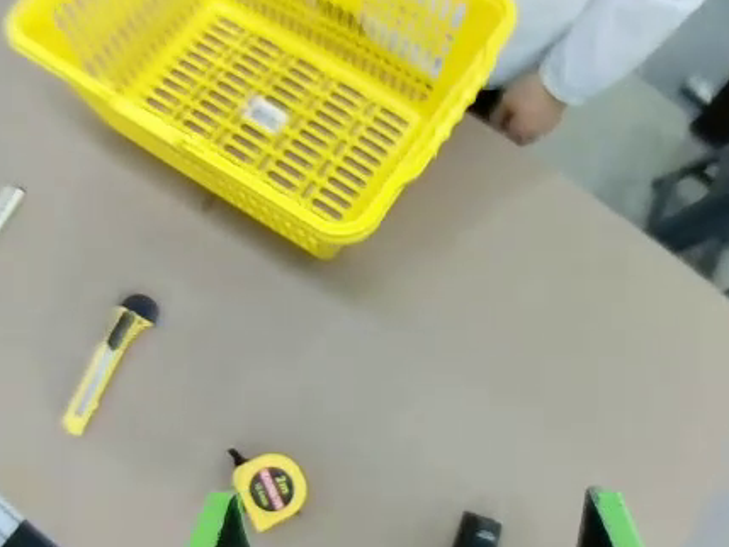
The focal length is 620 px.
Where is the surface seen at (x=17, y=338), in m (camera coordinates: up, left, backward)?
(-0.058, 0.341, -0.541)

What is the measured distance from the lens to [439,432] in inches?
21.68

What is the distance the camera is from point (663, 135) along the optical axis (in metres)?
1.795

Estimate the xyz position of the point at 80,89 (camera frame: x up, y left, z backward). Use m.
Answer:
(0.141, 0.215, -0.421)

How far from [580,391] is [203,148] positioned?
414 millimetres

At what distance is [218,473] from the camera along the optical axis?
52.5cm

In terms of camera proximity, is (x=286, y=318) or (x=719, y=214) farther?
(x=719, y=214)

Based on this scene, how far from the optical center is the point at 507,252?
0.604 m

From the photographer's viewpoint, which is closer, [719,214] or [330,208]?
[330,208]

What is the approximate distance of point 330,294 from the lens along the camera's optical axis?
1.893 ft

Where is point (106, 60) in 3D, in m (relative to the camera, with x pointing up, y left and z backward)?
(0.208, 0.251, -0.541)

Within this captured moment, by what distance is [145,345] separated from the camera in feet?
1.804

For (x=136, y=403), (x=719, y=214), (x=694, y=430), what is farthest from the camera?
(x=719, y=214)

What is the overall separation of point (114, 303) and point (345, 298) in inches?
8.73

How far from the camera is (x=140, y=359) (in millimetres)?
547

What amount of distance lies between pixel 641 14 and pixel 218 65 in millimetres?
445

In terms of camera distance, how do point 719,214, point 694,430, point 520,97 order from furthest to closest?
point 719,214, point 520,97, point 694,430

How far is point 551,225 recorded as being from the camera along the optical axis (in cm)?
61.6

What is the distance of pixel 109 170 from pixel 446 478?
0.448 meters

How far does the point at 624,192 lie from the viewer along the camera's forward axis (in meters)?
1.729

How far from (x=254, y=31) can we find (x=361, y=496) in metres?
0.492

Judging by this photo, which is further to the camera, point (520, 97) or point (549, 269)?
point (520, 97)

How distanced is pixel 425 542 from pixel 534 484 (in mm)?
117
